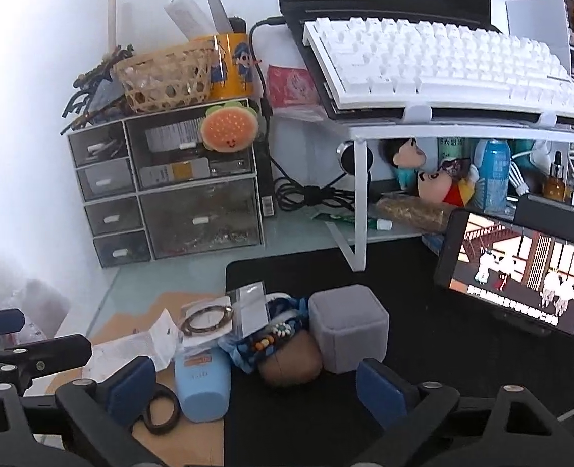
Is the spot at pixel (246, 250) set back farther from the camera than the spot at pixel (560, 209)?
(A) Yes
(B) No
(A)
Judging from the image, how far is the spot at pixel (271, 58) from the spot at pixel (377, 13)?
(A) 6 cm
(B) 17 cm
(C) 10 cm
(B)
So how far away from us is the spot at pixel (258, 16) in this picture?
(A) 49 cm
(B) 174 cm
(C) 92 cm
(A)
